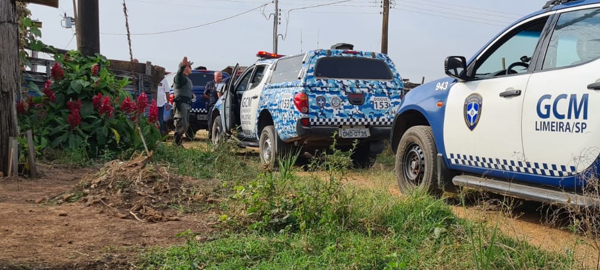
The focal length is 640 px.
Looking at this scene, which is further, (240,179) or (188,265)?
(240,179)

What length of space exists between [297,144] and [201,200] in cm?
331

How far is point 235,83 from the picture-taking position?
39.2 feet

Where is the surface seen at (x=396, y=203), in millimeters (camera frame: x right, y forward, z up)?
(825, 5393, -583)

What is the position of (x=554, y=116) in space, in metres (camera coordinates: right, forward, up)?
(1.90, 4.58, 0.14)

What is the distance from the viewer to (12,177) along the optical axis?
8127 mm

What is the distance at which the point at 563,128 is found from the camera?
4.48m

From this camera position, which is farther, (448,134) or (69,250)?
(448,134)

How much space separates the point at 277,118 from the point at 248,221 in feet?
15.3

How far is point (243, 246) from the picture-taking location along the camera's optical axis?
441 cm

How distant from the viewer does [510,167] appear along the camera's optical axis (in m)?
5.11

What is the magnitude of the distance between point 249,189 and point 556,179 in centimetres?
247

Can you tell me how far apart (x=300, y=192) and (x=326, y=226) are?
499mm

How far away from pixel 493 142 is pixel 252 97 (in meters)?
6.15

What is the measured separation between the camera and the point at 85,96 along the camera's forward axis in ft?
33.9

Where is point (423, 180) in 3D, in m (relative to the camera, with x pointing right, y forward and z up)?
(1.26, 6.42, -0.47)

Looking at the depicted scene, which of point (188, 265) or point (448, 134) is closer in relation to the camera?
point (188, 265)

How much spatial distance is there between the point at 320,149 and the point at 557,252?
250 inches

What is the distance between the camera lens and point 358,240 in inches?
175

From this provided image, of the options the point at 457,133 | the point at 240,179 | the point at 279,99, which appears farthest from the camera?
the point at 279,99

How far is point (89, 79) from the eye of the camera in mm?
10559

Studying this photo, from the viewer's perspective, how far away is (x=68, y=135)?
993 centimetres

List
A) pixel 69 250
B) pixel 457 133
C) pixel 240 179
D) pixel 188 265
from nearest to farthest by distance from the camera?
pixel 188 265 < pixel 69 250 < pixel 457 133 < pixel 240 179
